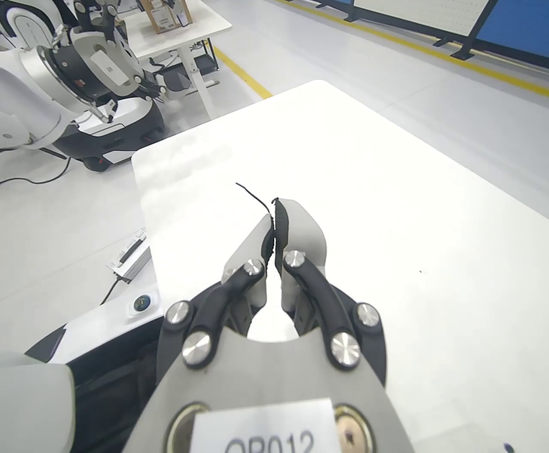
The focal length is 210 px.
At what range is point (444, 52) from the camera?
5.666ft

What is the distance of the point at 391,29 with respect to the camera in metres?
2.026

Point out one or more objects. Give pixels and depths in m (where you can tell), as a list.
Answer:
- zip tie [251, 194]
- cardboard box [164, 16]: 1.104 m

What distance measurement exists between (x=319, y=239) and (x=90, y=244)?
5.580 ft

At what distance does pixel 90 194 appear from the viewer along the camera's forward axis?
1.454 meters

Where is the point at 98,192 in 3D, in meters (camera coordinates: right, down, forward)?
(-1.363, -0.190, 1.441)

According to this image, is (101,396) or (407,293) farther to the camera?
(101,396)

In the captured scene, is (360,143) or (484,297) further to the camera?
(360,143)

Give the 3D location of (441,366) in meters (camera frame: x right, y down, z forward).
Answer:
(0.196, 0.177, 0.230)

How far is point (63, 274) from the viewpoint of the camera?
1.168m

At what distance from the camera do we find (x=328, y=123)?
473 millimetres

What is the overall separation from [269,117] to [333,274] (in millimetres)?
423

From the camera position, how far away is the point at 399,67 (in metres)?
1.701

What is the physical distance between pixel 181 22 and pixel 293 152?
4.616ft

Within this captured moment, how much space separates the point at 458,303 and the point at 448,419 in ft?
0.427

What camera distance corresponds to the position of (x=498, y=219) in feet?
1.015

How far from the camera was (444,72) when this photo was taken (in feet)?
5.222

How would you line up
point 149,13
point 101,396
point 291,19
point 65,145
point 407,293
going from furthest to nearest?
point 291,19 > point 65,145 > point 149,13 > point 101,396 > point 407,293
